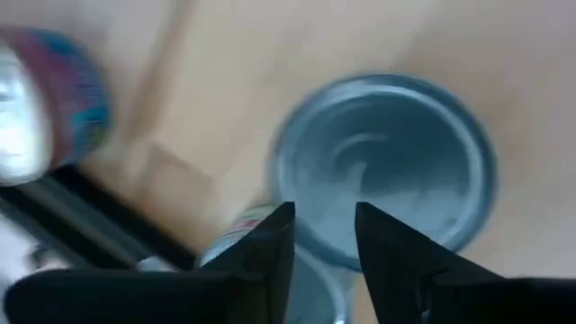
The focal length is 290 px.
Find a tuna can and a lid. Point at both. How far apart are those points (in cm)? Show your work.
Tuna can: pixel (55, 102), depth ≈ 14.3 cm
Lid: pixel (24, 121), depth ≈ 13.8 cm
Difference in the image plane ≈ 1.5 cm
Depth difference = 14.3 − 13.8 = 0.5 cm
Total distance = √(difference in the image plane² + depth difference²) = √(1.5² + 0.5²) = 1.6 cm
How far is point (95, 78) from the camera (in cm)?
15.9
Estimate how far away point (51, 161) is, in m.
0.151
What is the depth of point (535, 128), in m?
0.113
